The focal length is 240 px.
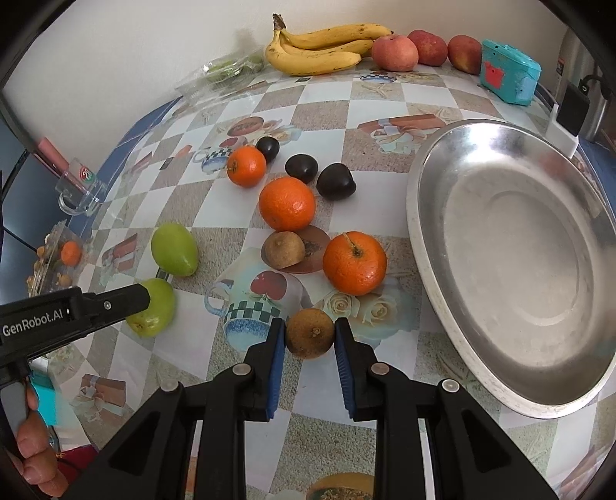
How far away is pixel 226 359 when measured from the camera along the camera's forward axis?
0.147m

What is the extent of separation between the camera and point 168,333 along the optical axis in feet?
0.551

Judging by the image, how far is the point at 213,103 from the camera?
1.103 ft

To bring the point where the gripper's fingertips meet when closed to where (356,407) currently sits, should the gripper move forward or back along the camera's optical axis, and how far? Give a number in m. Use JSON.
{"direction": "back", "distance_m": 0.066}

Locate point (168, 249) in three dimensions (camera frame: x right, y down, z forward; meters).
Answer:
(-0.109, -0.012, 0.163)

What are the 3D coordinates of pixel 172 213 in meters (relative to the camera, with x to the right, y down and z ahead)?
(-0.149, -0.057, 0.228)

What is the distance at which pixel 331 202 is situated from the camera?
0.584ft

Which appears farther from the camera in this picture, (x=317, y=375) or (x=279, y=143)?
(x=279, y=143)

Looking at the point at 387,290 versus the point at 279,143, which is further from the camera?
the point at 279,143

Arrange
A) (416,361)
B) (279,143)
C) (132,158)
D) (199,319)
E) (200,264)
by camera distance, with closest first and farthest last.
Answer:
(416,361)
(199,319)
(200,264)
(279,143)
(132,158)

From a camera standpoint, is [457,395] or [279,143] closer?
[457,395]

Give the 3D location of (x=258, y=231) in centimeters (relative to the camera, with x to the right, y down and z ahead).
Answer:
(-3.9, -2.6, 18.5)

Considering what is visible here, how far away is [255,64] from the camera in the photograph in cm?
33.1

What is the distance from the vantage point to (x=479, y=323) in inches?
4.49

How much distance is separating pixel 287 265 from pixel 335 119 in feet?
0.586

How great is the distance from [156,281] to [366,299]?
0.158m

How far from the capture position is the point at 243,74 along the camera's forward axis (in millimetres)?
335

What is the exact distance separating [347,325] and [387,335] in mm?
38

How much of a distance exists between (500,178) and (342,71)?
288 mm

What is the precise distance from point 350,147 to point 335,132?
31 millimetres

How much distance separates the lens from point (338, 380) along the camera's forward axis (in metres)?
0.126

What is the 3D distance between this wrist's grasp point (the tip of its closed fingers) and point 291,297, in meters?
0.032

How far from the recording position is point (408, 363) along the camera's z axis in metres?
0.120

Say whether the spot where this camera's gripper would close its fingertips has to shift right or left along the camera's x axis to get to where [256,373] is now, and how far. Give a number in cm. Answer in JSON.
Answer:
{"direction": "left", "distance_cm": 1.9}

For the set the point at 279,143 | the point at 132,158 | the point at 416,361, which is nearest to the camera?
the point at 416,361

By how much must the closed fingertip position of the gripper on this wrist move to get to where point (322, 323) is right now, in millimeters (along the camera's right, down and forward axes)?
(7, -8, -17)

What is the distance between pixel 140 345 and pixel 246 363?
162 millimetres
